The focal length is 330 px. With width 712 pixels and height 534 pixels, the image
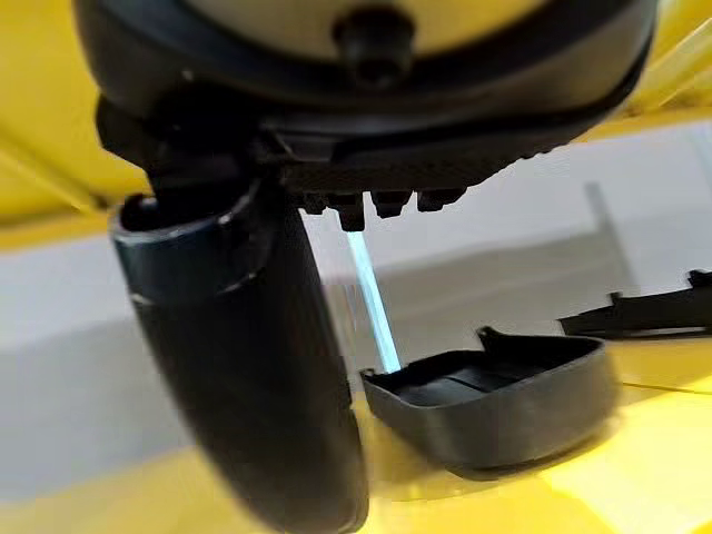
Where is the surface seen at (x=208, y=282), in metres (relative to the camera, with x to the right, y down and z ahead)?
(-0.022, 0.001, 0.050)

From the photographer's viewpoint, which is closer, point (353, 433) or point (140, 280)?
point (140, 280)

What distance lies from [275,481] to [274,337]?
0.031 meters

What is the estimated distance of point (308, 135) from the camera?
57 mm

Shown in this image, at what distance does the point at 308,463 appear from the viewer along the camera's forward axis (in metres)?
0.063

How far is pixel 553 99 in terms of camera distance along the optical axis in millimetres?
49

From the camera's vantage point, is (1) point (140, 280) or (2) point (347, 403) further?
(2) point (347, 403)

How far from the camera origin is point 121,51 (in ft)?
0.166

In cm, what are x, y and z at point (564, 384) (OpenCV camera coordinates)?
(10.0, 5.0, 16.0)

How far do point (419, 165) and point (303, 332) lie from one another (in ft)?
0.125

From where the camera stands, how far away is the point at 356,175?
6.9 centimetres

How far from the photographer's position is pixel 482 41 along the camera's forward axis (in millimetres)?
41

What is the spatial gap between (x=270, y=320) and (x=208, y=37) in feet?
0.136

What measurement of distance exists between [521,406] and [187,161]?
0.165m

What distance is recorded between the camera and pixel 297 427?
0.194ft

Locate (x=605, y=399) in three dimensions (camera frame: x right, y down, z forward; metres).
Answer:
(0.125, 0.061, 0.168)

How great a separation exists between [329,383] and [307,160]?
0.041 m

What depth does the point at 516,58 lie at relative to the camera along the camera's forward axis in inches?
1.61

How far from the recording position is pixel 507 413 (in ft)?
0.515

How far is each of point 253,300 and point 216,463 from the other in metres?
0.035
